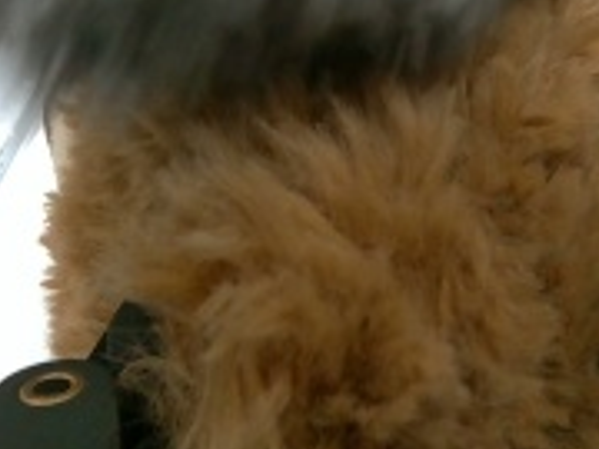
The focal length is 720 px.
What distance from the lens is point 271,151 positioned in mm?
78

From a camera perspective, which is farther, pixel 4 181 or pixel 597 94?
pixel 4 181

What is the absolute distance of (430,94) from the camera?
0.263 feet

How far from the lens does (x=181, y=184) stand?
7.9cm

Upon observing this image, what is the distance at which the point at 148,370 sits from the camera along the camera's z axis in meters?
0.07

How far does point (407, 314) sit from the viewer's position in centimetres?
7.1

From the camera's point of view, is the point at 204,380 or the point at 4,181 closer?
the point at 204,380

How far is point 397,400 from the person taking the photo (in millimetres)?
68

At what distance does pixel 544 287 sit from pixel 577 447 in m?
0.02

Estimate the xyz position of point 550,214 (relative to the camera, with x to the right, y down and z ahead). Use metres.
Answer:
(0.028, -0.001, 0.080)

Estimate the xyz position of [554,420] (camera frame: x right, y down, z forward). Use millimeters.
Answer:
(27, 21, 75)

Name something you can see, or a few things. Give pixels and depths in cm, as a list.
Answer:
- shaggy brown plush (394, 360): 6.9 cm

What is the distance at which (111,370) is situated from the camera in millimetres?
75

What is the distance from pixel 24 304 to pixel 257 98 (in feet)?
0.56

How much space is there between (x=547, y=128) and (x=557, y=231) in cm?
1.2

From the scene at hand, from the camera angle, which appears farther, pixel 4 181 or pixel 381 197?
pixel 4 181

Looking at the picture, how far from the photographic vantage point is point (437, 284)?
0.07 m
